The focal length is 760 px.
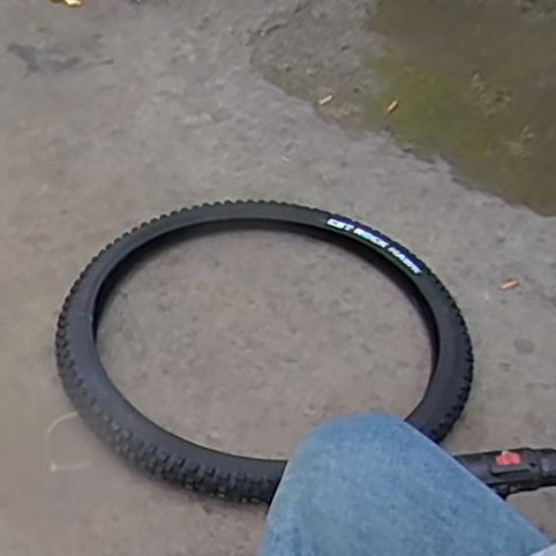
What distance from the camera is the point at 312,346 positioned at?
133.1 centimetres

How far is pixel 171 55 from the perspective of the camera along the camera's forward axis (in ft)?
6.986

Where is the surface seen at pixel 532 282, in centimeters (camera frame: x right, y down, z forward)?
(48.7, 0.9, 148.0)

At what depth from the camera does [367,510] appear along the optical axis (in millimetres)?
489

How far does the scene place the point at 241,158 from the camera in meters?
1.767

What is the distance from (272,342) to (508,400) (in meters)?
0.402

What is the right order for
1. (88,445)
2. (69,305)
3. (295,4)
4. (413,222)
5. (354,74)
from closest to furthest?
(88,445) < (69,305) < (413,222) < (354,74) < (295,4)

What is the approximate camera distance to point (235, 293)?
1.410 m

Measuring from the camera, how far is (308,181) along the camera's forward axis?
1.708m

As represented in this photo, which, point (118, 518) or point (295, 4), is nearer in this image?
point (118, 518)

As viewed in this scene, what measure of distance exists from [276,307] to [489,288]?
0.409m

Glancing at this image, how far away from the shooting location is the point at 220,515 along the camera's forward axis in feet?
3.390

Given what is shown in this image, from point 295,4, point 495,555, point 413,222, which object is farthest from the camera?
point 295,4

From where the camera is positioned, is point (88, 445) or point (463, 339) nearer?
point (88, 445)

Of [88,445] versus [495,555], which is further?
[88,445]

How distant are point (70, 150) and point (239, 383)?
0.799 metres

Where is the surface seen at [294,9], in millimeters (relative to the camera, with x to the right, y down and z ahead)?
(46, -761, 2229)

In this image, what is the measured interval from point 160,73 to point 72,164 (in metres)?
0.471

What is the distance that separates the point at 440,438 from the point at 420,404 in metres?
0.081

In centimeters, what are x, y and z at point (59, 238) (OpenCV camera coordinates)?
(-42.9, -7.7, 148.7)

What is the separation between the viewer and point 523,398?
4.069 ft

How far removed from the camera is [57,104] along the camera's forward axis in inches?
73.84

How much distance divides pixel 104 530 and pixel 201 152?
3.227 ft
